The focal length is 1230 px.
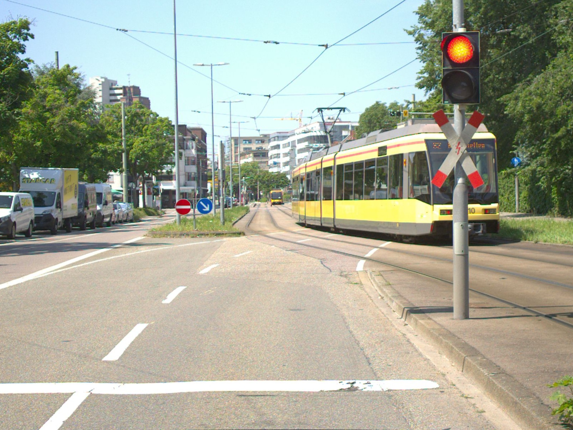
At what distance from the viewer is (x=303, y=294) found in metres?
18.0

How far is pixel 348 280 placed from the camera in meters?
20.7

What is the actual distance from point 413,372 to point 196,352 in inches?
94.3

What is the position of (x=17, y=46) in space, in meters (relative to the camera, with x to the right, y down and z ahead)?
(-11.91, -7.38, 54.17)

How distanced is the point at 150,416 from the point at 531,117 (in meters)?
45.7

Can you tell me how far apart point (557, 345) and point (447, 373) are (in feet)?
4.23

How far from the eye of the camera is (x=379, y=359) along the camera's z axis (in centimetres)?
1112

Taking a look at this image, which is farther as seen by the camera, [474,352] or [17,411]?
[474,352]

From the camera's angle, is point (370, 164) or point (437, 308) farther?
point (370, 164)

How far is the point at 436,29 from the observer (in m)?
58.0

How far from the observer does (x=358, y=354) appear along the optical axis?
37.2 ft

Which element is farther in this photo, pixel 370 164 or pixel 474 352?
pixel 370 164

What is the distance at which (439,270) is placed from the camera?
2220 centimetres

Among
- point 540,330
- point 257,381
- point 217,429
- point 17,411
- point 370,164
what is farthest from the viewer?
point 370,164

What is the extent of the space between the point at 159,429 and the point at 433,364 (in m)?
3.50

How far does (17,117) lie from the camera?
5391cm

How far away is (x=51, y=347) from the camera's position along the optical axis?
40.0ft

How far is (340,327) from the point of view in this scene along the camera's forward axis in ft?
44.8

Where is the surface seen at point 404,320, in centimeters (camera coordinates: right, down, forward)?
(139, 123, 1439)

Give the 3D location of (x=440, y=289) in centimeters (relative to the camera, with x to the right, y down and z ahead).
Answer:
(220, 106, 1753)

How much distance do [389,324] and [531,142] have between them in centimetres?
5189

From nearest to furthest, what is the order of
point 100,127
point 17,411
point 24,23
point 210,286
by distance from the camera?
1. point 17,411
2. point 210,286
3. point 24,23
4. point 100,127

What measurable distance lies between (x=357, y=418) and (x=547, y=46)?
48.4m
